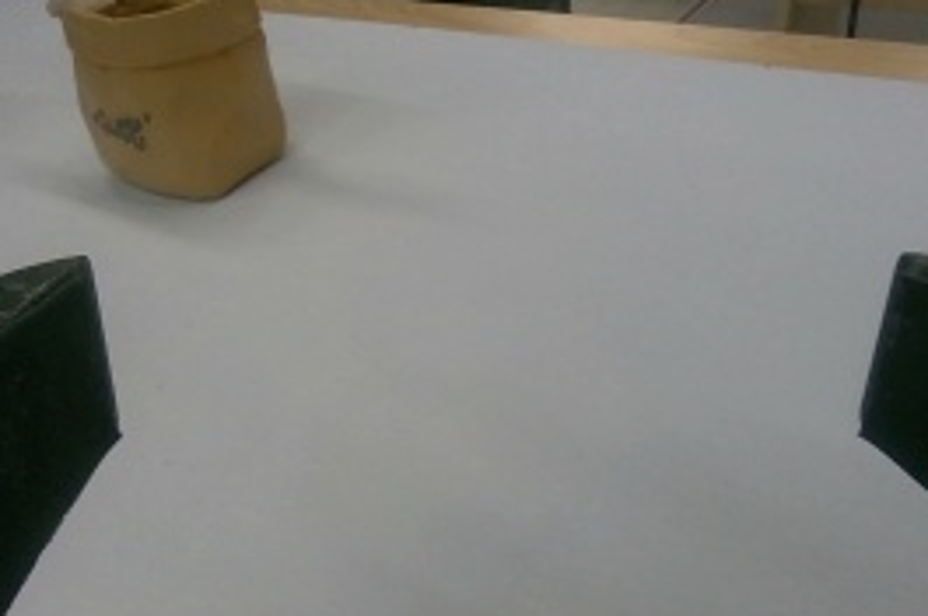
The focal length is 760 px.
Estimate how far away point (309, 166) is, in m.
0.33
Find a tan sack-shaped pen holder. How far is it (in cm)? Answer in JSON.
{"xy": [180, 99], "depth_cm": 28.8}
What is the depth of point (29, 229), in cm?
31.2
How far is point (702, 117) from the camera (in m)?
0.32
